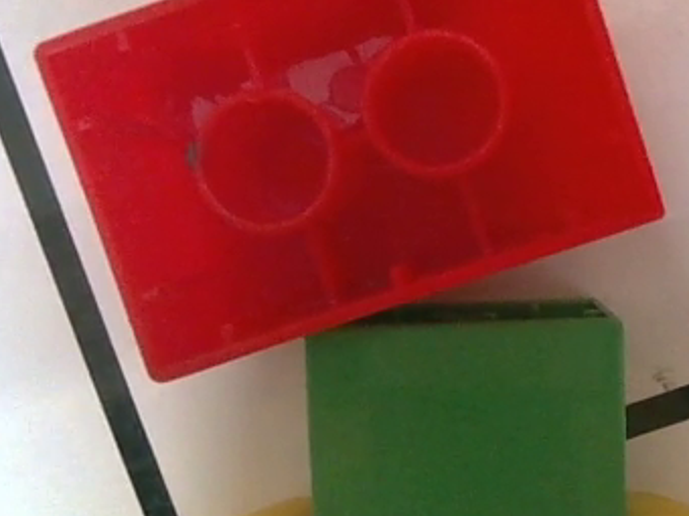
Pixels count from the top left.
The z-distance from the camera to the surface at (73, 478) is 0.102 meters.
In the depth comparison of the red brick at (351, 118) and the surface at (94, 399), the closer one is the red brick at (351, 118).
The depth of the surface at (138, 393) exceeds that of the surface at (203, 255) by 0.025 meters.
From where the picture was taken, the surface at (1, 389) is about 0.103 meters away.
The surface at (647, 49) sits 0.087 meters from the camera.
